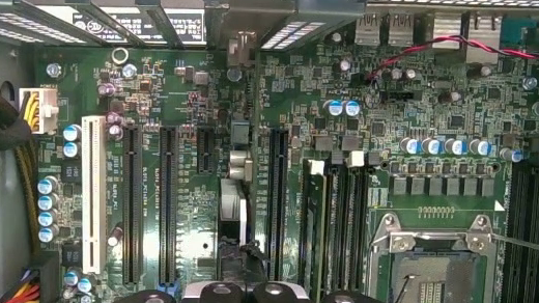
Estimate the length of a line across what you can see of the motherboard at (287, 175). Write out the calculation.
Physical span ≈ 27.4 cm
Opposite edges: (41, 162), (513, 187)
Span in the image = sqrt((513 - 41)^2 + (187 - 162)^2) = 473 px
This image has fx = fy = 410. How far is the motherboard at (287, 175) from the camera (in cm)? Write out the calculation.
Depth = focal length * physical span / span in the image = 410 * 27.4 / 473 = 23.8 cm
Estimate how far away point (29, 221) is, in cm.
23.2
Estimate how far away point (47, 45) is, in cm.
21.9
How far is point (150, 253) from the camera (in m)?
0.23
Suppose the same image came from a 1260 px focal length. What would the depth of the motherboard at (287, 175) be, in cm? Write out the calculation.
Depth = focal length * physical span / span in the image = 1260 * 27.4 / 473 = 73.0 cm
